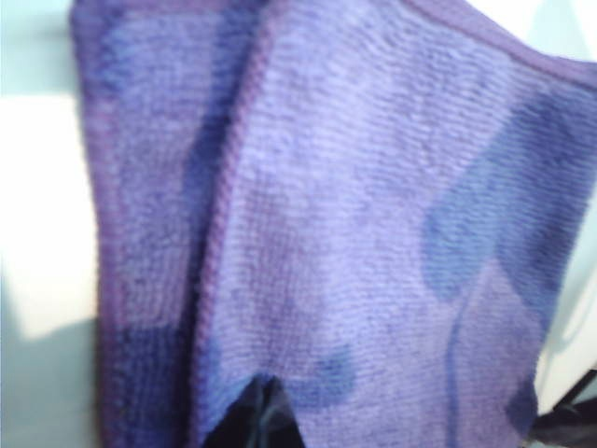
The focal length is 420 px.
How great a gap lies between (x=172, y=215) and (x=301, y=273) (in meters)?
0.034

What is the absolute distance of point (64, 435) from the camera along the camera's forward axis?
0.280 feet

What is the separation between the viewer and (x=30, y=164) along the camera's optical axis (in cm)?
7.2

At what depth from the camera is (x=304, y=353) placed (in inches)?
4.31

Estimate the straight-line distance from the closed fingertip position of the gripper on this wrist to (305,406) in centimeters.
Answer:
2.3

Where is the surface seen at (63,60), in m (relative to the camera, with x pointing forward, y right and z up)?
(0.072, -0.041, 0.028)

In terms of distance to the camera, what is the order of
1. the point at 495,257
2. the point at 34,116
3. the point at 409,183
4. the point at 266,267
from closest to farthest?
the point at 34,116 → the point at 266,267 → the point at 409,183 → the point at 495,257

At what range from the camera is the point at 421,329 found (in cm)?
13.4

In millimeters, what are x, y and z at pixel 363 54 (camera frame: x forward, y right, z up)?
(101, 13, 40)

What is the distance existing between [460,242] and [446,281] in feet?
0.043

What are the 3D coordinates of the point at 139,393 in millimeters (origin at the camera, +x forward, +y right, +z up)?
(89, -35, -35)

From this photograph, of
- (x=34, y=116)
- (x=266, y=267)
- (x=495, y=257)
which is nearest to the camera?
(x=34, y=116)

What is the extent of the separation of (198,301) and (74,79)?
0.048m

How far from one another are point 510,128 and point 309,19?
84 mm

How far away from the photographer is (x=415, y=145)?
0.118 metres

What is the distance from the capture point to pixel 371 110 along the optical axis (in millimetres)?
106

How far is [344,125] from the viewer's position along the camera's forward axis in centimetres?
10.2

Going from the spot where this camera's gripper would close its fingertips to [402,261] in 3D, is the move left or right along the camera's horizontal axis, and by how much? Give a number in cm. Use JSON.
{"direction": "right", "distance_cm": 3.7}

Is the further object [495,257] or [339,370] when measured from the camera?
[495,257]

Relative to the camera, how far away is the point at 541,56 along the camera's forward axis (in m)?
0.138

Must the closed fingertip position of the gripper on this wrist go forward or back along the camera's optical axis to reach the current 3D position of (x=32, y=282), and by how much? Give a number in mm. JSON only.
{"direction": "back", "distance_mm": 18}

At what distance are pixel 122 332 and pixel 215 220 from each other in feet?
0.095

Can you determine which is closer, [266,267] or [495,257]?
[266,267]

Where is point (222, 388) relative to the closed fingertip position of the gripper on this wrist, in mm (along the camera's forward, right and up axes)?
(2, -10, 0)

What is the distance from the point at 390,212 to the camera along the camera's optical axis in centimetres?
11.7

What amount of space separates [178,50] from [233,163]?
0.023m
